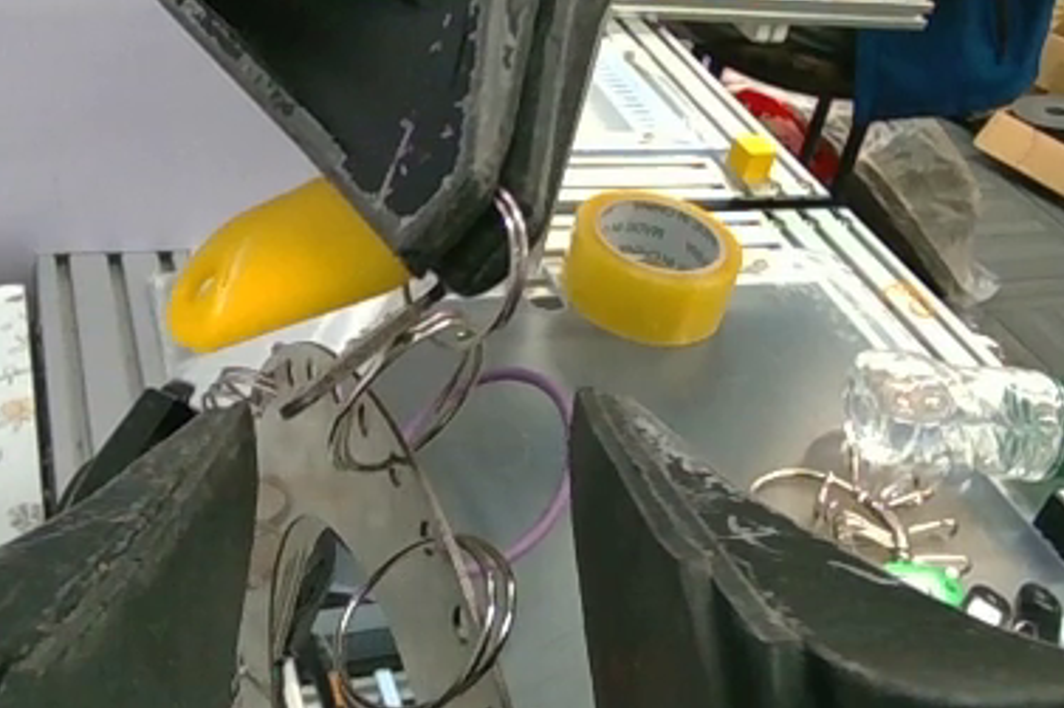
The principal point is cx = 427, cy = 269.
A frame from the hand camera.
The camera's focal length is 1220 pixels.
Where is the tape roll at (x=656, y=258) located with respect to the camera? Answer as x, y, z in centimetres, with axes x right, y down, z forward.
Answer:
(14.4, -0.7, 76.5)
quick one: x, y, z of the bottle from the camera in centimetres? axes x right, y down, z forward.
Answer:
(34.1, 8.9, 66.1)
